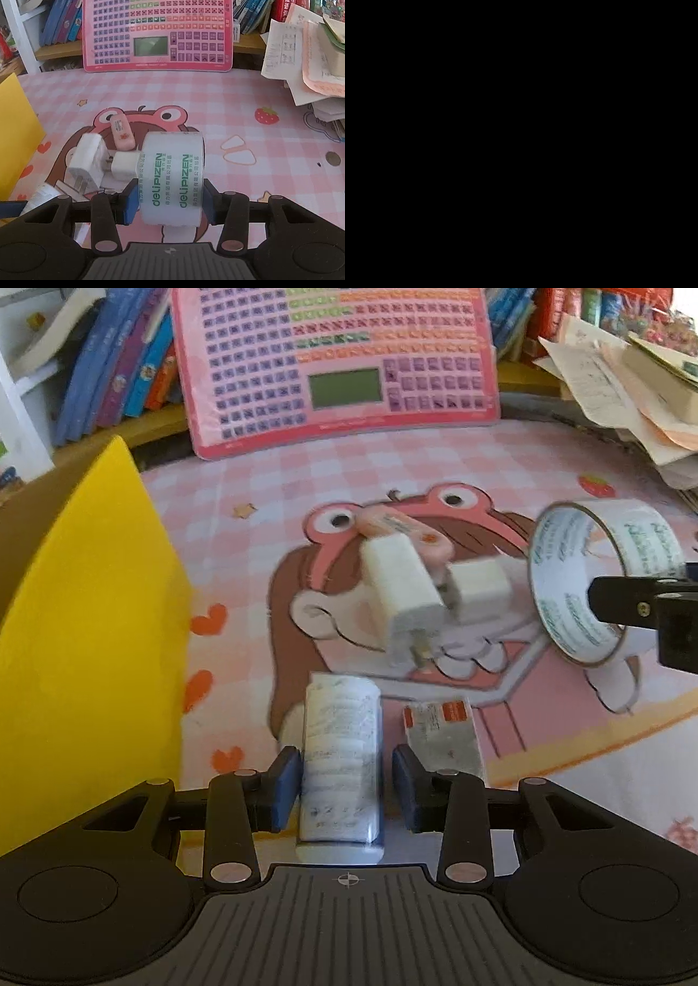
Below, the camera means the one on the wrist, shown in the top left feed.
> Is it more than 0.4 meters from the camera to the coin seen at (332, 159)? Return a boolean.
false
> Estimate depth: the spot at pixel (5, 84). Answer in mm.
It's roughly 208 millimeters from the lens.
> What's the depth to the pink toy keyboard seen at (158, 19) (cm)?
Roughly 36.7 centimeters.
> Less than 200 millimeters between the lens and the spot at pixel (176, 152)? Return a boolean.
true
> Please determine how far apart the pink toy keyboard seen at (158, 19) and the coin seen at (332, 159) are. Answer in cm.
Roughly 38.1 centimeters.
